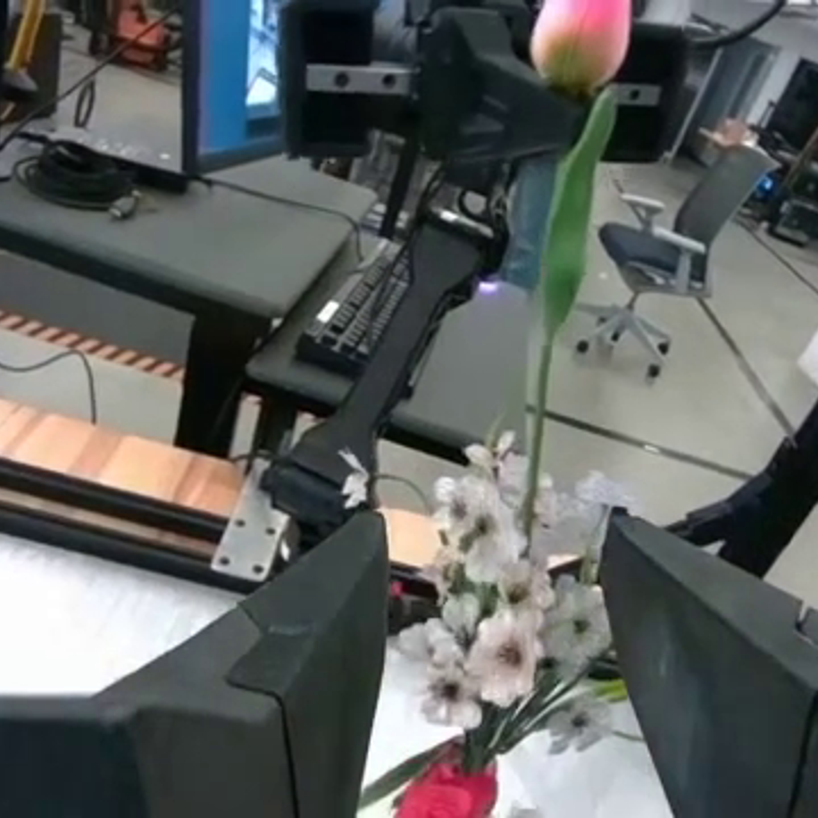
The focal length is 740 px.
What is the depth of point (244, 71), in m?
0.830
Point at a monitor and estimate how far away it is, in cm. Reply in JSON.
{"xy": [232, 78], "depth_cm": 81.1}
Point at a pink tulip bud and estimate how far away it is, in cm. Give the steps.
Pixel: (576, 55)
Edge pixels: (532, 48), (625, 48)
Size in pixels = 625 - 532 = 93 px
Actual size ≈ 3.2 cm
Depth = focal length · actual size / size in pixels = 740 · 3.2 / 93 = 25.5 cm
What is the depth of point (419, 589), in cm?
71.5
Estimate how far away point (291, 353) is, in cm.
91.9
